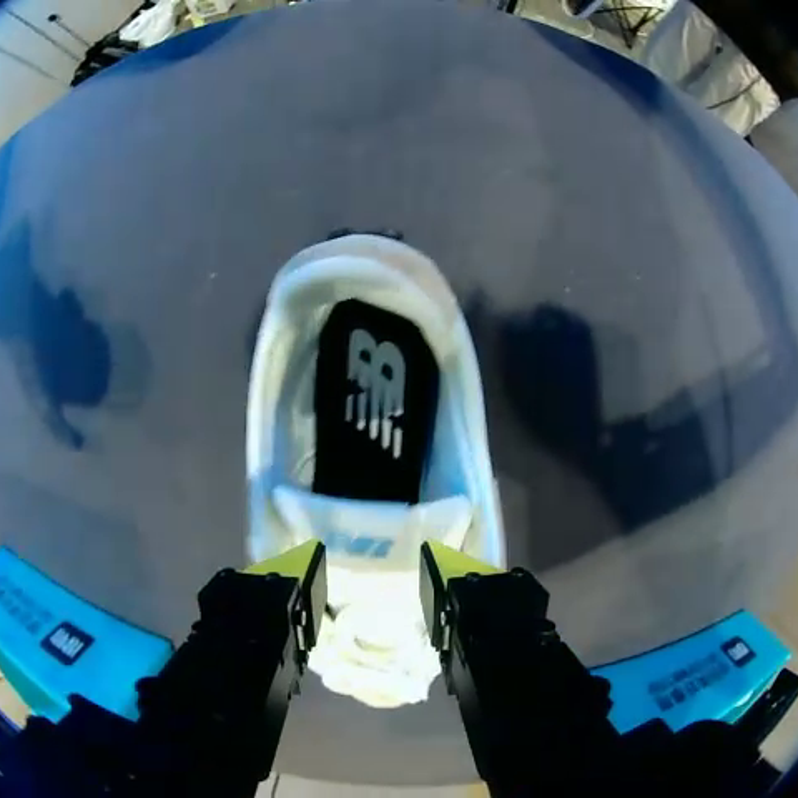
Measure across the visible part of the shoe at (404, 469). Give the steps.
True span ≈ 9.2 cm
Edge pixels: (248, 472), (491, 468)
Span in pixels = √((491 − 248)² + (472 − 468)²) = 243 px
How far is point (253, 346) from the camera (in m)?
0.20
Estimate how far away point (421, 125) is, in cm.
17.7
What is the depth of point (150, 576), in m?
0.24
